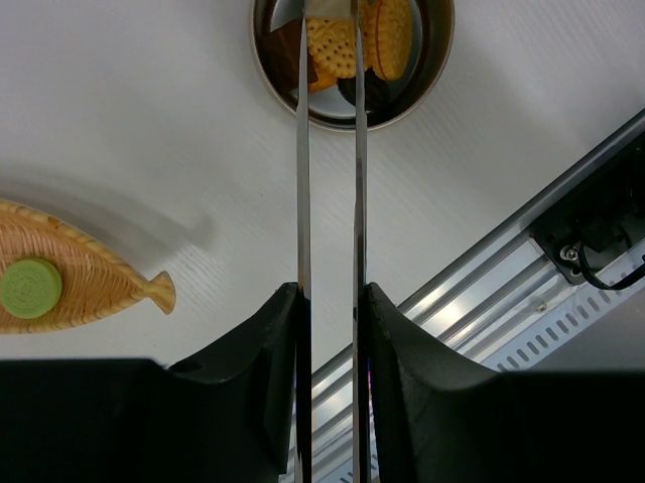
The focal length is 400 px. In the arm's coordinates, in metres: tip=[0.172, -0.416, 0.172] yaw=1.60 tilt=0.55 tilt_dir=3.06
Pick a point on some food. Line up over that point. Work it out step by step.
Food: pixel (332, 45)
Spot straight below the gripper: (318, 201)
Error right in the picture ≈ 0.009 m
Error up in the picture ≈ 0.102 m
Picture right, in the arm's axes = (cos(yaw), sin(yaw)) = (cos(1.60), sin(1.60)) = (-0.029, 1.000)
Picture up, in the arm's axes = (-sin(yaw), cos(yaw)) = (-1.000, -0.029)
Move = error right × picture right + error up × picture up = 0.009 × (-0.029, 1.000) + 0.102 × (-1.000, -0.029) = (-0.102, 0.006) m
New position = tip + move = (0.172, -0.416) + (-0.102, 0.006) = (0.070, -0.410) m
Length of the move = √((-0.102)² + 0.006²) = 0.102 m
Lined up to begin with (within 0.02 m)? 0.102 ≥ 0.02, so no
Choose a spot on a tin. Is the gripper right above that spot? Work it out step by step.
Tin: pixel (441, 60)
Spot straight below the gripper: (318, 201)
Error right in the picture ≈ 0.071 m
Error up in the picture ≈ 0.092 m
Picture right, in the arm's axes = (cos(yaw), sin(yaw)) = (cos(1.60), sin(1.60)) = (-0.029, 1.000)
Picture up, in the arm's axes = (-sin(yaw), cos(yaw)) = (-1.000, -0.029)
Move = error right × picture right + error up × picture up = 0.071 × (-0.029, 1.000) + 0.092 × (-1.000, -0.029) = (-0.094, 0.068) m
New position = tip + move = (0.172, -0.416) + (-0.094, 0.068) = (0.078, -0.348) m
Length of the move = √((-0.094)² + 0.068²) = 0.116 m
Lined up (within 0.02 m)? 0.116 ≥ 0.02, so no
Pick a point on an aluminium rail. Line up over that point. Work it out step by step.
Aluminium rail: pixel (565, 291)
Spot straight below the gripper: (318, 201)
Error right in the picture ≈ 0.212 m
Error up in the picture ≈ -0.084 m
Picture right, in the arm's axes = (cos(yaw), sin(yaw)) = (cos(1.60), sin(1.60)) = (-0.029, 1.000)
Picture up, in the arm's axes = (-sin(yaw), cos(yaw)) = (-1.000, -0.029)
Move = error right × picture right + error up × picture up = 0.212 × (-0.029, 1.000) + (-0.084) × (-1.000, -0.029) = (0.078, 0.214) m
New position = tip + move = (0.172, -0.416) + (0.078, 0.214) = (0.250, -0.202) m
Length of the move = √(0.078² + 0.214²) = 0.228 m
Lined up to begin with (within 0.02 m)? 0.228 ≥ 0.02, so no
